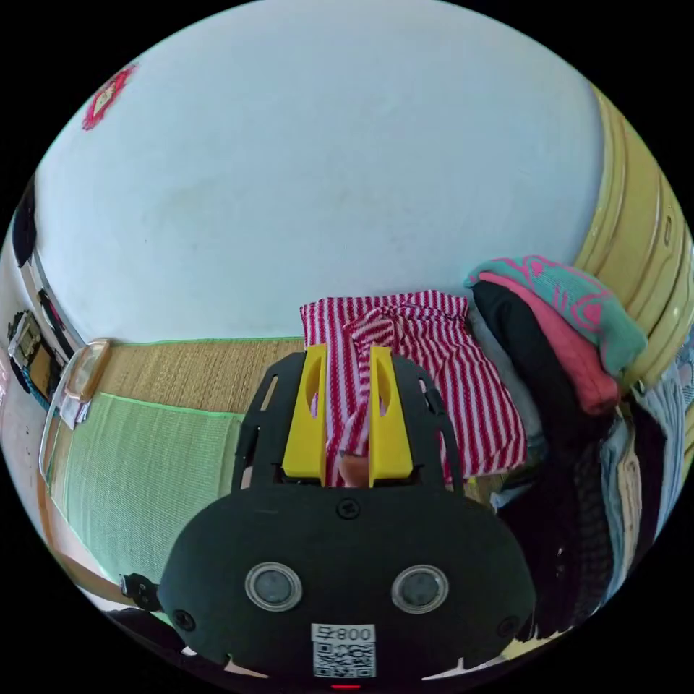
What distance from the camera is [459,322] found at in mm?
454

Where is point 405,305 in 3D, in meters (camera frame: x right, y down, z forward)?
(0.139, -0.111, 0.461)

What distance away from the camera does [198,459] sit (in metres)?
0.402

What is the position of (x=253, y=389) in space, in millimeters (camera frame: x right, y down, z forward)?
(-266, 105, 543)

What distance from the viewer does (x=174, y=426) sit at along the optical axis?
0.451 m

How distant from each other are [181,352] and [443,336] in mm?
888

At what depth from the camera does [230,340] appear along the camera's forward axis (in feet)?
2.197

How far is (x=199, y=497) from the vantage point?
0.337m

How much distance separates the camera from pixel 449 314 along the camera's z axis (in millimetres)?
459

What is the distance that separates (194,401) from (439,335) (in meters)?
0.702

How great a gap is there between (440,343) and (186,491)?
714 mm

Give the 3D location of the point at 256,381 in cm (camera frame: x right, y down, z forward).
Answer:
(-26.2, 8.4, 56.0)

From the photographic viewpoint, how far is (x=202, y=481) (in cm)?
36.6

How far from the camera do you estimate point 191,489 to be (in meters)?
0.347

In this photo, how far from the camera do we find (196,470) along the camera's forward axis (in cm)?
38.1
